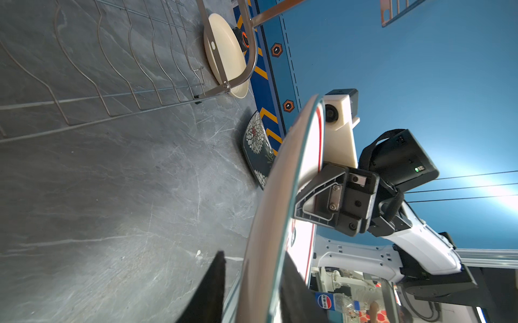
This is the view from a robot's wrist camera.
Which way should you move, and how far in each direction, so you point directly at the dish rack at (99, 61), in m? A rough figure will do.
0.18 left / 0.09 up
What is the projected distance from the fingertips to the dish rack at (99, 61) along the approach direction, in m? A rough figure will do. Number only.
0.19
